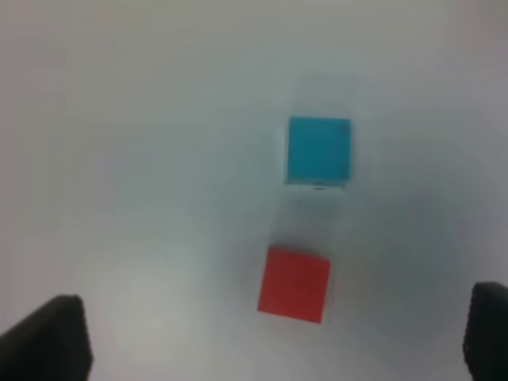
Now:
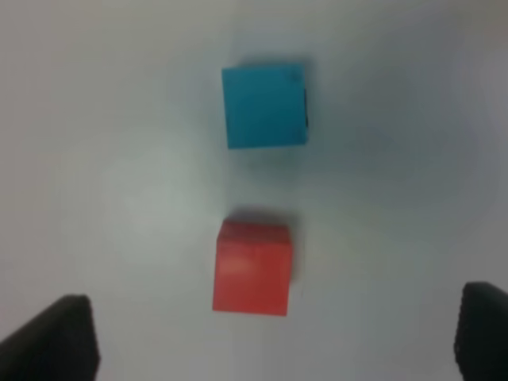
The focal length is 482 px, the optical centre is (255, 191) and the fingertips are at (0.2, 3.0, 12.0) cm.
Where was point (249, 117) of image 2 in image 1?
[305, 154]
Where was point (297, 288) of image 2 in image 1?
[331, 308]
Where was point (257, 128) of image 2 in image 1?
[311, 164]
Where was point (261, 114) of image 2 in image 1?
[315, 153]
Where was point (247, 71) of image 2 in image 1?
[307, 120]
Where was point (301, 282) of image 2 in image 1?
[334, 302]
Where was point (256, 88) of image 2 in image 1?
[313, 133]
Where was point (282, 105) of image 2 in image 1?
[332, 148]
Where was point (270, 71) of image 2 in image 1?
[325, 122]
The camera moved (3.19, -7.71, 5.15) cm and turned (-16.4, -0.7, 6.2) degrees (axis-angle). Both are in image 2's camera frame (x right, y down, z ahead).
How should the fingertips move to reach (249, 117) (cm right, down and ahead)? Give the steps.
Match in image 1: (305, 154)
Lens distortion: small
Corrected for the turn = (305, 154) rotated by (16.4, 0.7, -6.2) degrees = (302, 2)
Disparity in y = 2 - 117 = -115 px
Pixels from centre = 2 - 191 = -189 px
Depth = (focal length * move down - pixels from centre * move ahead) / disparity = (482 * (-7.71) - (-189) * 5.15) / (-115) = (-3716.22 - (-973.35)) / (-115) = -2742.87 / (-115) = 23.9 cm
Right of the camera = (x - centre x) * depth / focal length = (249 - 255) * 23.9 / 482 = -0.3 cm
Down from the camera = (y - centre y) * depth / focal length = (117 - 191) * 23.9 / 482 = -3.7 cm
Offset = (right, down, depth) - fingertips = (-0.3, -3.7, 23.9) - (0.2, 3.0, 12.0) = (-0.5, -6.7, 11.9) cm
Between the fingers? no
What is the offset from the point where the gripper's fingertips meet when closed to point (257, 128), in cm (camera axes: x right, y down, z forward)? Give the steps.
Match in image 1: (311, 164)
Lens distortion: small
Corrected for the turn = (311, 164) rotated by (16.4, 0.7, -6.2) degrees = (309, 13)
Disparity in y = 13 - 128 = -115 px
Pixels from centre = 13 - 191 = -178 px
Depth = (focal length * move down - pixels from centre * move ahead) / disparity = (482 * (-7.71) - (-178) * 5.15) / (-115) = (-3716.22 - (-916.7)) / (-115) = -2799.52 / (-115) = 24.3 cm
Right of the camera = (x - centre x) * depth / focal length = (257 - 255) * 24.3 / 482 = 0.1 cm
Down from the camera = (y - centre y) * depth / focal length = (128 - 191) * 24.3 / 482 = -3.2 cm
Offset = (right, down, depth) - fingertips = (0.1, -3.2, 24.3) - (0.2, 3.0, 12.0) = (-0.1, -6.2, 12.3) cm
Between the fingers? no
